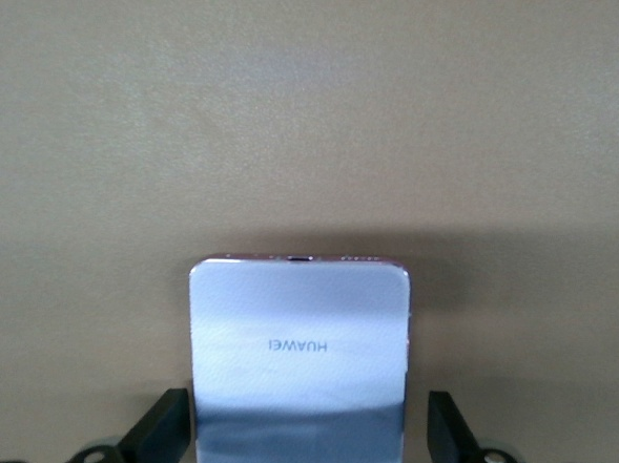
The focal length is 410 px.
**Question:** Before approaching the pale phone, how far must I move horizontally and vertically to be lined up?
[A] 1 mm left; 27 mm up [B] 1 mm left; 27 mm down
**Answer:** A

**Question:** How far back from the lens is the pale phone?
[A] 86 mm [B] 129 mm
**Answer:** B

